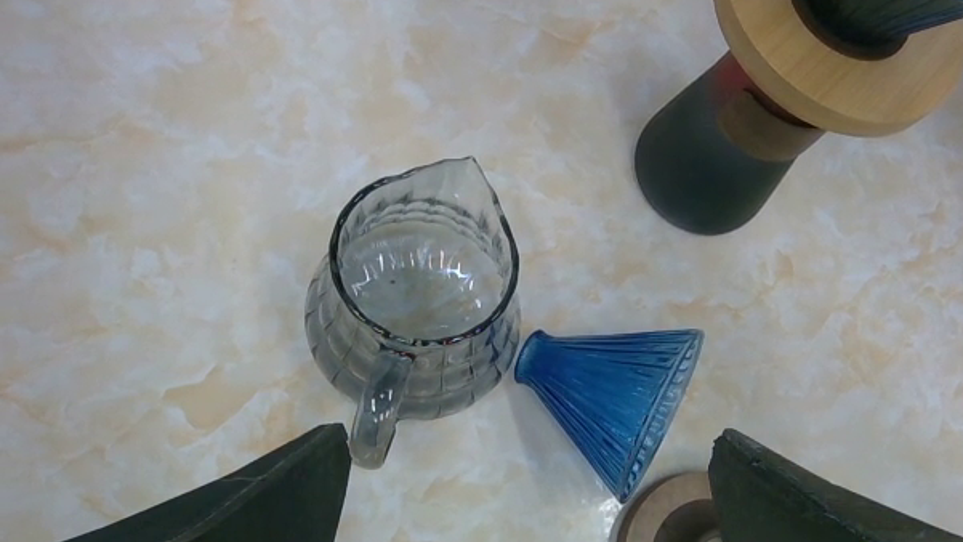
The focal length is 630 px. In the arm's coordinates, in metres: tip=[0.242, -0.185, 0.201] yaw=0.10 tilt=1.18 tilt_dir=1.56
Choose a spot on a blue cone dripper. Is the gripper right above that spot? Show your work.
Blue cone dripper: pixel (614, 388)
Going straight down, the gripper lands at: (442, 505)
Error right in the picture ≈ 0.072 m
Error up in the picture ≈ 0.050 m
Picture right, in the arm's axes = (cos(yaw), sin(yaw)) = (cos(0.10), sin(0.10)) = (0.995, 0.100)
Picture up, in the arm's axes = (-sin(yaw), cos(yaw)) = (-0.100, 0.995)
Move = error right × picture right + error up × picture up = 0.072 × (0.995, 0.100) + 0.050 × (-0.100, 0.995) = (0.067, 0.057) m
New position = tip + move = (0.242, -0.185) + (0.067, 0.057) = (0.309, -0.128) m
Distance to move = √(0.067² + 0.057²) = 0.088 m
Lined up (within 0.02 m)? 0.088 ≥ 0.02, so no
